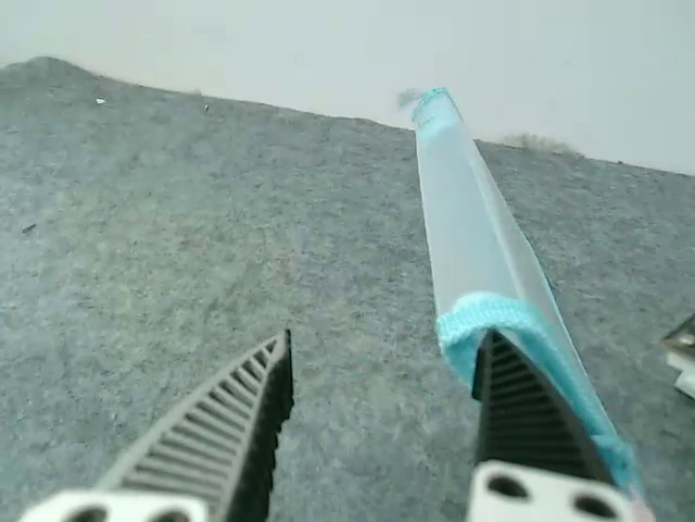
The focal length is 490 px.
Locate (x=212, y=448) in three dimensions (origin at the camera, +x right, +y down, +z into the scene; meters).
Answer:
(-0.024, 0.033, 0.087)

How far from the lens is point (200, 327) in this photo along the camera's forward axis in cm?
26.1

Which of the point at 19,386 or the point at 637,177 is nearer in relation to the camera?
the point at 19,386

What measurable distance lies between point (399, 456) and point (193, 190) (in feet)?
0.733

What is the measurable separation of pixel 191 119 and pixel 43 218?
144 mm

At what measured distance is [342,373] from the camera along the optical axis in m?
0.247

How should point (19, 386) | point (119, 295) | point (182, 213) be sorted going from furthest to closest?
1. point (182, 213)
2. point (119, 295)
3. point (19, 386)

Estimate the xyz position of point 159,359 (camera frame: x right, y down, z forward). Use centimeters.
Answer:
(-9.4, 4.8, 24.6)

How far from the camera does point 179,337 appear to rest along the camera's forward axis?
0.256 metres

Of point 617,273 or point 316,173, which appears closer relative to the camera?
point 617,273

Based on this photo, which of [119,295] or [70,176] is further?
[70,176]

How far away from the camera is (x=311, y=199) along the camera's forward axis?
1.120 feet

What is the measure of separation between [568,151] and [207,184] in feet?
0.924

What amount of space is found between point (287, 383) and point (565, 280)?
0.233 meters

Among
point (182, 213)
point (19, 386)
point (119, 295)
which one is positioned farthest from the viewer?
point (182, 213)

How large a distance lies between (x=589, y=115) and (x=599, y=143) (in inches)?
1.00

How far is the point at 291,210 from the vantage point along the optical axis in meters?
0.332

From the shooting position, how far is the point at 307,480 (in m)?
0.210

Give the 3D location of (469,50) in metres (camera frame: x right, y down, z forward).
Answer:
(0.091, -0.156, 0.362)

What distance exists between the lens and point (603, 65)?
0.349 metres

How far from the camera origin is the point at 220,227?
31.6cm

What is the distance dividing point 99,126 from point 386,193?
0.231 m

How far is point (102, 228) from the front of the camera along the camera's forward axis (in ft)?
1.010
